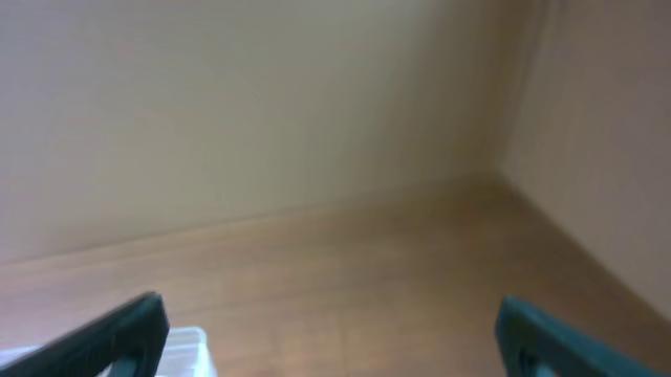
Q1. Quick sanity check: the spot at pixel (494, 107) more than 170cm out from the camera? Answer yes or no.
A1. No

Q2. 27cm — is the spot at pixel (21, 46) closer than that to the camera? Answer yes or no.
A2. No

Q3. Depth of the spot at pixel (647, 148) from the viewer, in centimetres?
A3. Roughly 50.8cm from the viewpoint.

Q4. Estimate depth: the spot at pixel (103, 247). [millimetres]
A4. The camera is 742mm from the spot at pixel (103, 247).

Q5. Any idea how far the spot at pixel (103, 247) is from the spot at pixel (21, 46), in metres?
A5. About 0.418m apart.

